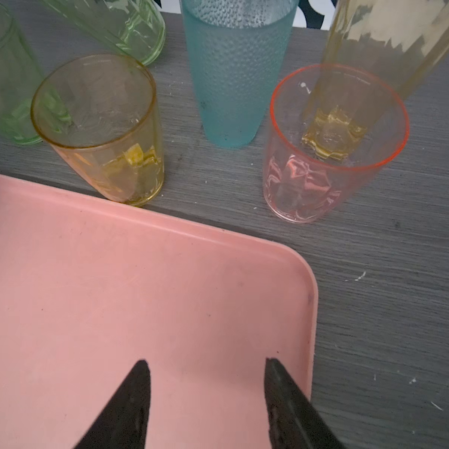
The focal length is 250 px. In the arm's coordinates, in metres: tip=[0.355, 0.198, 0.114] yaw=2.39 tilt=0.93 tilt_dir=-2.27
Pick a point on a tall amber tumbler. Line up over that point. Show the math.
Tall amber tumbler: at (97, 101)
Going straight down, the gripper lands at: (217, 364)
Offset right in the image ~ -0.090 m
Offset up in the image ~ 0.180 m
Image right, in the arm's axes = (cos(yaw), sin(yaw)) = (cos(2.39), sin(2.39)) = (-0.731, 0.683)
Image up, in the arm's axes = (-sin(yaw), cos(yaw)) = (-0.683, -0.731)
Move = offset right * image right + offset up * image up = -0.090 * (-0.731, 0.683) + 0.180 * (-0.683, -0.731) = (-0.057, -0.193) m
New position = tip + move = (0.355, 0.198) + (-0.057, -0.193) = (0.298, 0.005) m
Distance to move = sqrt((-0.057)**2 + (-0.193)**2) = 0.201 m
Already lined up (within 0.02 m)? 0.201 >= 0.02, so no
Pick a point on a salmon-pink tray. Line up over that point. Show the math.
Salmon-pink tray: at (85, 284)
Going straight down, the gripper lands at: (217, 364)
Offset right in the image ~ -0.108 m
Offset up in the image ~ 0.057 m
Image right, in the arm's axes = (cos(yaw), sin(yaw)) = (cos(2.39), sin(2.39)) = (-0.731, 0.683)
Image up, in the arm's axes = (-sin(yaw), cos(yaw)) = (-0.683, -0.731)
Move = offset right * image right + offset up * image up = -0.108 * (-0.731, 0.683) + 0.057 * (-0.683, -0.731) = (0.040, -0.115) m
New position = tip + move = (0.355, 0.198) + (0.040, -0.115) = (0.395, 0.083) m
Distance to move = sqrt(0.040**2 + (-0.115)**2) = 0.122 m
Already lined up (within 0.02 m)? 0.122 >= 0.02, so no
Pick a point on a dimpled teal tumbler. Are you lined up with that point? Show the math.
Dimpled teal tumbler: at (237, 33)
Going straight down, the gripper lands at: (217, 364)
Offset right in the image ~ 0.021 m
Offset up in the image ~ 0.174 m
Image right, in the arm's axes = (cos(yaw), sin(yaw)) = (cos(2.39), sin(2.39)) = (-0.731, 0.683)
Image up, in the arm's axes = (-sin(yaw), cos(yaw)) = (-0.683, -0.731)
Move = offset right * image right + offset up * image up = 0.021 * (-0.731, 0.683) + 0.174 * (-0.683, -0.731) = (-0.134, -0.113) m
New position = tip + move = (0.355, 0.198) + (-0.134, -0.113) = (0.221, 0.085) m
Distance to move = sqrt((-0.134)**2 + (-0.113)**2) = 0.175 m
Lined up (within 0.02 m)? 0.175 >= 0.02, so no
